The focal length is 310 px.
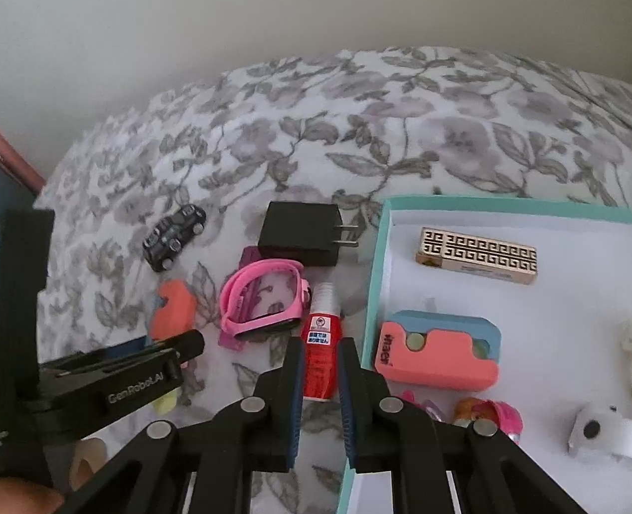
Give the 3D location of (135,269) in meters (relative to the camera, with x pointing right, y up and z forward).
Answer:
(-0.189, -0.012, 0.282)

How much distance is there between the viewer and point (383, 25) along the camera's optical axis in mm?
339

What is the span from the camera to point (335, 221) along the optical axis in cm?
20.8

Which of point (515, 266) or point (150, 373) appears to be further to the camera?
point (515, 266)

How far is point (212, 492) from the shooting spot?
0.044 metres

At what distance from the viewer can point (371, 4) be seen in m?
0.316

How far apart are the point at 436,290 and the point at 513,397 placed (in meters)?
0.085

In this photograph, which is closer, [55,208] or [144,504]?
[144,504]

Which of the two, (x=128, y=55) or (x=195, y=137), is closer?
(x=195, y=137)

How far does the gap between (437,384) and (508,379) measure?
0.161 feet

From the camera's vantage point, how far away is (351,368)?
0.311 feet

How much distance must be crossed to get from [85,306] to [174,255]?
154mm

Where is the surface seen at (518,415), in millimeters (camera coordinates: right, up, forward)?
(100, -77, 112)

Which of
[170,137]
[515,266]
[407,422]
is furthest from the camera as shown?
[170,137]

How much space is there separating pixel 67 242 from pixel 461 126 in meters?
0.550

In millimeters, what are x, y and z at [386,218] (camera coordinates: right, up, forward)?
(45, 24, 190)

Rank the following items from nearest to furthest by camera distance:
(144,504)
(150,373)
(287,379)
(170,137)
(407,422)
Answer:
1. (144,504)
2. (407,422)
3. (287,379)
4. (150,373)
5. (170,137)

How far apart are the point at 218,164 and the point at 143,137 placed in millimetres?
239

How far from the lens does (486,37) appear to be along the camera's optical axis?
0.299 meters

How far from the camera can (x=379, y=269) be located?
0.179 meters

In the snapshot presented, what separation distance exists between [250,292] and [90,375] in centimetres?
13.7

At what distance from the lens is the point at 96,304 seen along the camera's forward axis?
0.279 m

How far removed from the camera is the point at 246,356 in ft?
0.672
